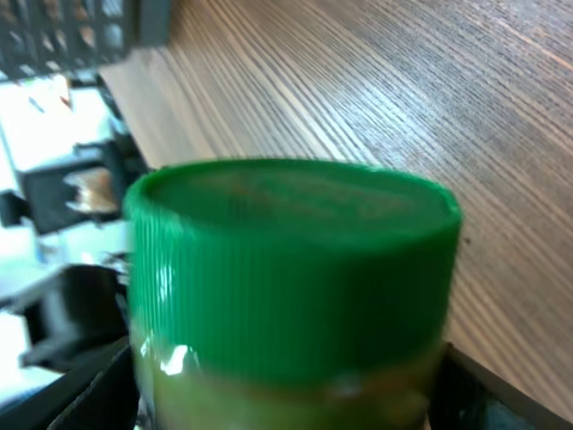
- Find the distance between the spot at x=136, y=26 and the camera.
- ~12.8 inches
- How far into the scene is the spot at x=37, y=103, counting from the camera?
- ~89.9 inches
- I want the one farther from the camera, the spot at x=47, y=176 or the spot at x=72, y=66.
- the spot at x=47, y=176
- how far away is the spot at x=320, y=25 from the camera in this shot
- ~7.6 inches
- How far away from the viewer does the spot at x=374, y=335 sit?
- ~2.7 inches
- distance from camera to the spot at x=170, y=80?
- ~14.9 inches
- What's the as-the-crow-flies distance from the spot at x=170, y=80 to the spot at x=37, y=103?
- ~94.9 inches
